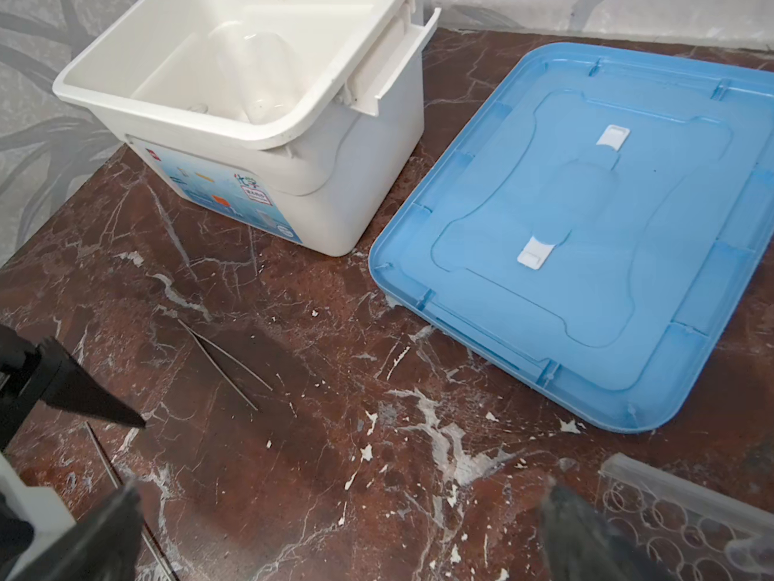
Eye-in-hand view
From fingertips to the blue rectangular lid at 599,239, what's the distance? Roughly 325mm.
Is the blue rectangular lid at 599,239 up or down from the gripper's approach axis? Down.
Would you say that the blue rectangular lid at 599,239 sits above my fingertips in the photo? Yes.
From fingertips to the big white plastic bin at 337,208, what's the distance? Roughly 268mm.
